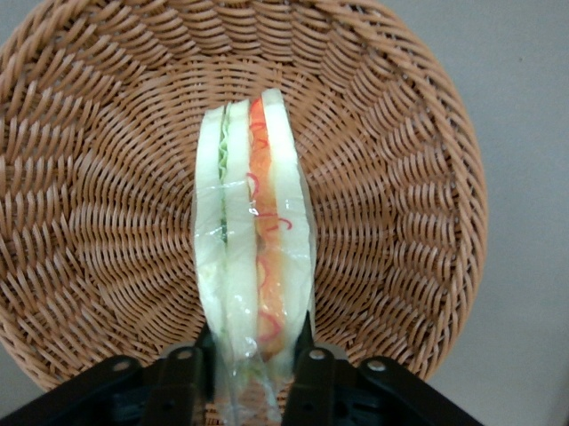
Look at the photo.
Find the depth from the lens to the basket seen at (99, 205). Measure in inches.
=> Estimated at 9.0 inches.
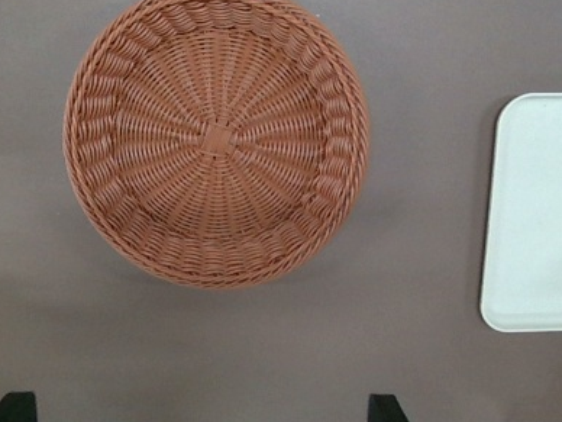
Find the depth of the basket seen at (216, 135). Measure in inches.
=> Estimated at 22.6 inches.
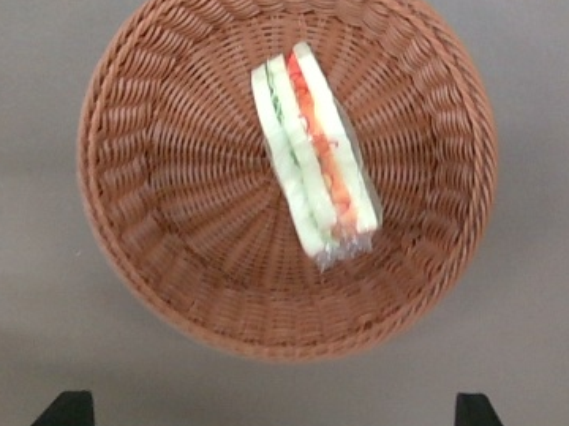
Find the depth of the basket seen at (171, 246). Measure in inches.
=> Estimated at 19.3 inches.
